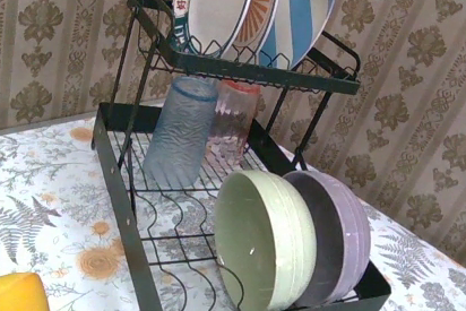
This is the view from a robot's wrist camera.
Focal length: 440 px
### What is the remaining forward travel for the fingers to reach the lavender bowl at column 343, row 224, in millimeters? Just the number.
294

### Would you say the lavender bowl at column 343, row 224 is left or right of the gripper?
right

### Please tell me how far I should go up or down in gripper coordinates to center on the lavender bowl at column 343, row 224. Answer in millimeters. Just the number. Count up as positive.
-214

